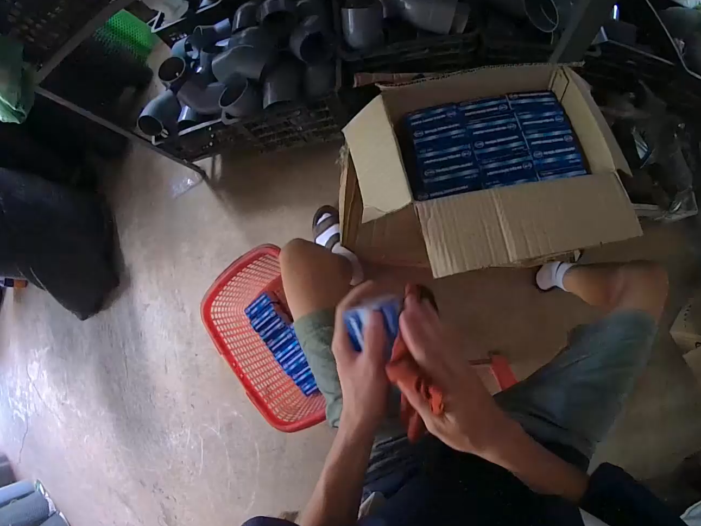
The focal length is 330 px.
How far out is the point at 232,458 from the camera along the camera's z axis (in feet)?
3.376

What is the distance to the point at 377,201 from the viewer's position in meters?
0.530

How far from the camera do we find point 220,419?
1.062 m

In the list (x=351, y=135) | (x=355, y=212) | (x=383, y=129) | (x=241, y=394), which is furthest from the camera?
(x=241, y=394)

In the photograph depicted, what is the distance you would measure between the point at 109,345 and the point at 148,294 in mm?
443

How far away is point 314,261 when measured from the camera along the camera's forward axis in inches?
20.72

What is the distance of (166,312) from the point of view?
3.801 feet

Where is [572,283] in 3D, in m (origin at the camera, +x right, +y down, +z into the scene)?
(0.530, 0.045, 0.672)

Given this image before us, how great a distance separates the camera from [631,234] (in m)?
0.349

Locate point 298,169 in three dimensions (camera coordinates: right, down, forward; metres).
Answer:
(-0.183, -0.325, 1.122)

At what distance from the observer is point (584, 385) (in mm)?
396

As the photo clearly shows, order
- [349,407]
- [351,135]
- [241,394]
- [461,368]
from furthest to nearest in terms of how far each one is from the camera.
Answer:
[241,394], [351,135], [349,407], [461,368]

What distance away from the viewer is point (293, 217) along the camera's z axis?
1.104m

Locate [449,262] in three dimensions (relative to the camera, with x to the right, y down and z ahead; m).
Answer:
(0.130, -0.001, 0.426)

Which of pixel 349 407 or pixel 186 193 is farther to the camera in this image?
pixel 186 193

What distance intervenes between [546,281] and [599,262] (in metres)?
0.228

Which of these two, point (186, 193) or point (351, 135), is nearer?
point (351, 135)

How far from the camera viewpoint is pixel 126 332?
1225 millimetres

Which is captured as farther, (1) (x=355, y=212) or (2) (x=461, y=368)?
(1) (x=355, y=212)

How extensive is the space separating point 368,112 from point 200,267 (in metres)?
0.869

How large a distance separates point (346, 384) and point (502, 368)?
582 millimetres

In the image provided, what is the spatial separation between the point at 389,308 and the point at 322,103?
25.30 inches

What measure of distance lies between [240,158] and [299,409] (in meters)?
0.890
